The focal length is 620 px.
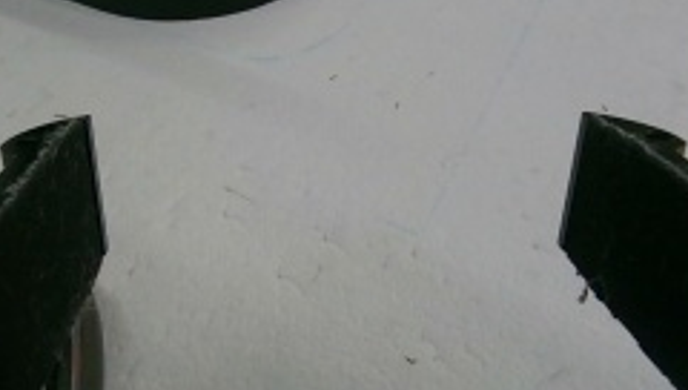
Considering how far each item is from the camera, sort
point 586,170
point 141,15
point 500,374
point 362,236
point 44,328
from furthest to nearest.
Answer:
point 141,15, point 362,236, point 500,374, point 586,170, point 44,328

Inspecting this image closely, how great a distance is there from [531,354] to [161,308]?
10.5 cm

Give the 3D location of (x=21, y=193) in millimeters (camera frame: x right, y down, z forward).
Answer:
(-43, 0, 79)

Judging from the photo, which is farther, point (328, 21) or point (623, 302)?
point (328, 21)

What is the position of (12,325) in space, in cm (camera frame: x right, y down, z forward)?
(-4.1, 1.6, 7.4)

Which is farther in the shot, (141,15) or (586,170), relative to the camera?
(141,15)

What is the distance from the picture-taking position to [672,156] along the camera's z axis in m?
0.094

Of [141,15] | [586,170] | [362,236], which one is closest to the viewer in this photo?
[586,170]

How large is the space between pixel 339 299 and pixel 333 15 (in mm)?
145

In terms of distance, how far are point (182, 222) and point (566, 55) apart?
0.560ft

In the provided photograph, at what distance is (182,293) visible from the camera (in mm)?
183

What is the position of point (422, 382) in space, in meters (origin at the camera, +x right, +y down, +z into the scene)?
(0.021, 0.050, 0.169)

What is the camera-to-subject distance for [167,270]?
0.618ft

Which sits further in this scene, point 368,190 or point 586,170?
point 368,190

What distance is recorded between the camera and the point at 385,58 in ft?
0.853

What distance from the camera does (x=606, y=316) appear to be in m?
0.185

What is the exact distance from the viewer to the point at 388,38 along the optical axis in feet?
0.882

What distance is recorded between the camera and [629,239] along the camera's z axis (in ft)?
0.326

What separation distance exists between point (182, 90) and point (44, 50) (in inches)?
2.76

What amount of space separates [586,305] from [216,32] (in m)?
0.181

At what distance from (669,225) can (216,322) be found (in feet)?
0.407

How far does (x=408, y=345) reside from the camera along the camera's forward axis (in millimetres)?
176

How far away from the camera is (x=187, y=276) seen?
187mm
